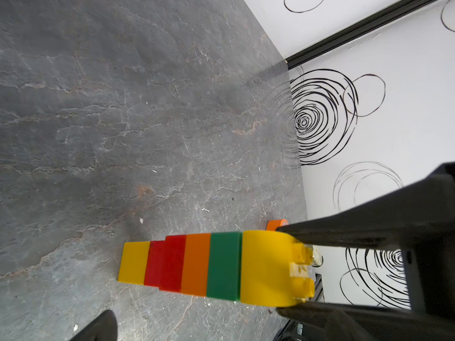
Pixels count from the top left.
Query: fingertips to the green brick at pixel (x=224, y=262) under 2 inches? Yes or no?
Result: yes
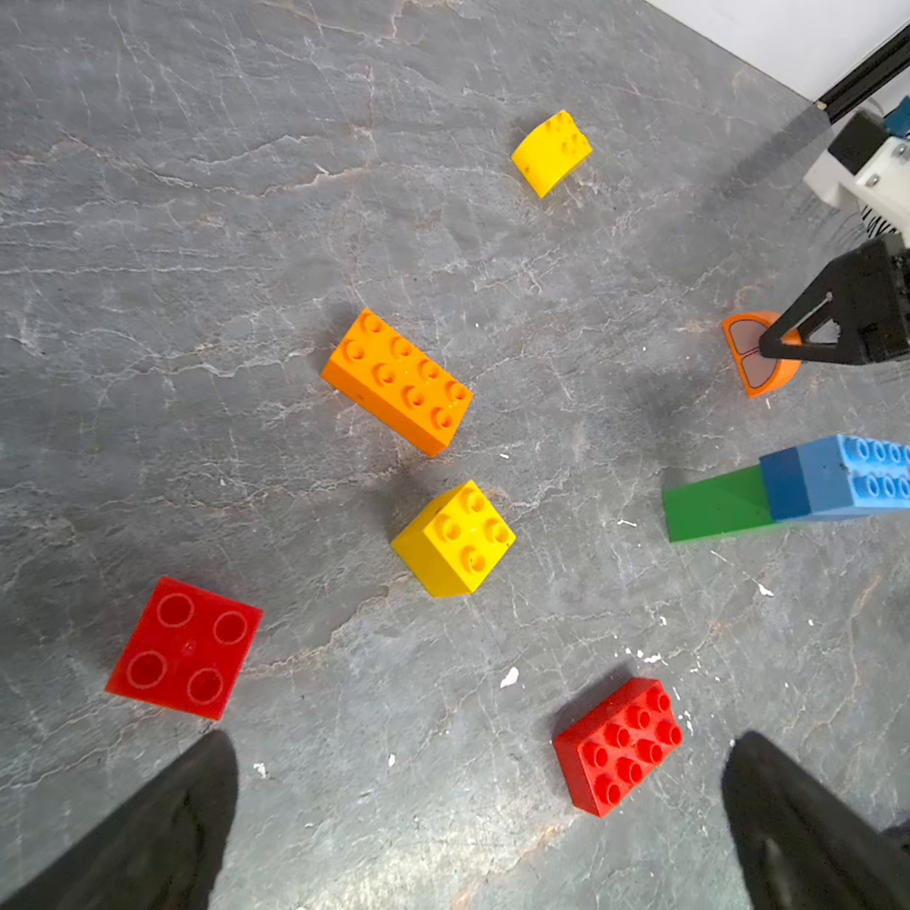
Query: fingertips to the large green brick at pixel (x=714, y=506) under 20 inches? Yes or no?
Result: yes
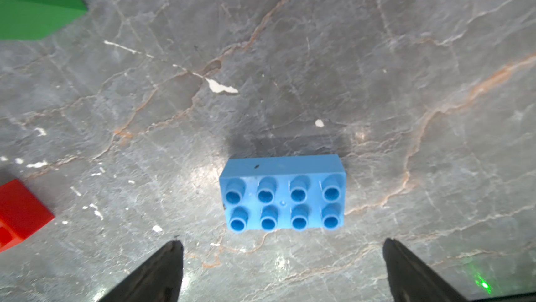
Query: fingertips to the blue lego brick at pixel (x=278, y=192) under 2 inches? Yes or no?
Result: yes
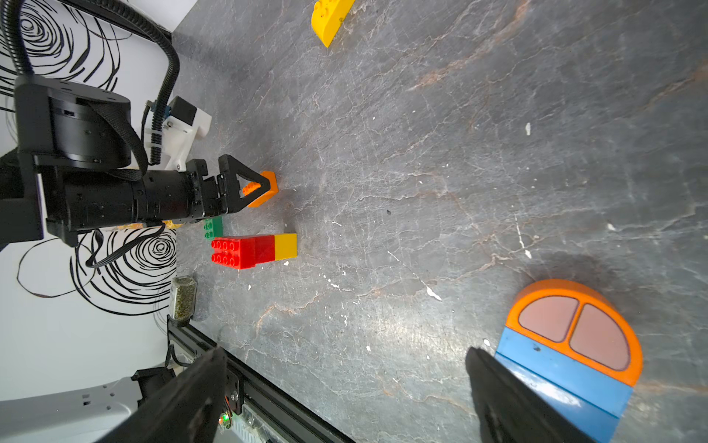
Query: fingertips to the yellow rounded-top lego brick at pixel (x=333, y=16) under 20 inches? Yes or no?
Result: yes
